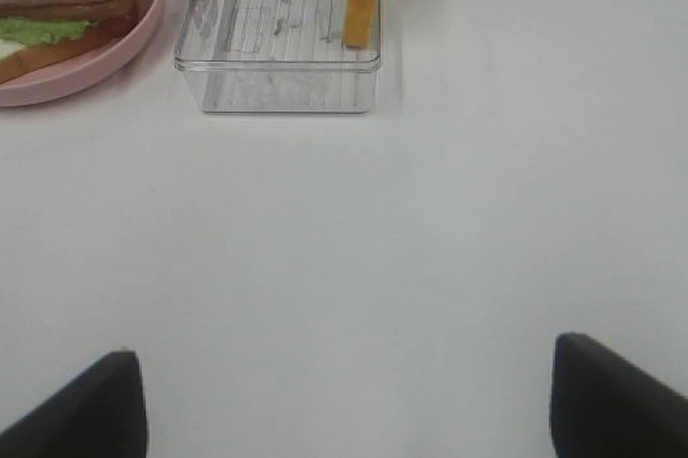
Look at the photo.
The side offset from the fingertips to the sandwich @ (51, 5) works out to 0.192 m left.
The gripper's remaining advance to be level with the sandwich @ (51, 5) is 0.386 m.
